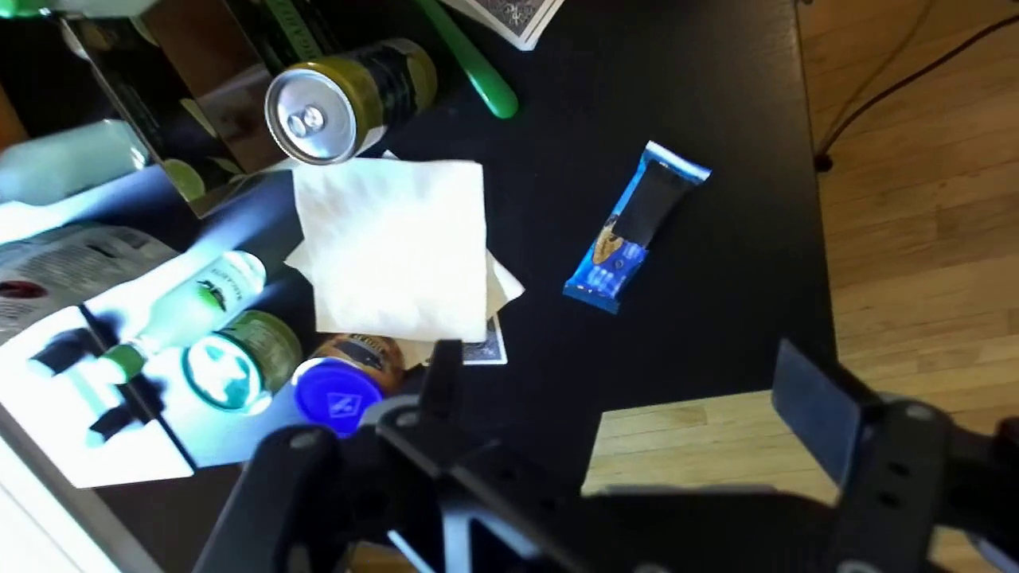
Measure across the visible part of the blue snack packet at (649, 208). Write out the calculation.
Physical span ≈ 14.4 cm
Edges: (592, 306), (680, 156)
Span in pixels = √((680 - 592)² + (306 - 156)²) = 174 px
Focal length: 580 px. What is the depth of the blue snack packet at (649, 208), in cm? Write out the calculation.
Distance = focal length · physical span / span in pixels = 580 · 14.4 / 174 = 48.0 cm
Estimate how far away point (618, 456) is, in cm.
164.5
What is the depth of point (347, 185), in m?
0.50
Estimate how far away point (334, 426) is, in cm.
54.1
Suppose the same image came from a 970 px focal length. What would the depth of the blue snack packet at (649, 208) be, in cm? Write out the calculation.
Distance = focal length · physical span / span in pixels = 970 · 14.4 / 174 = 80.3 cm
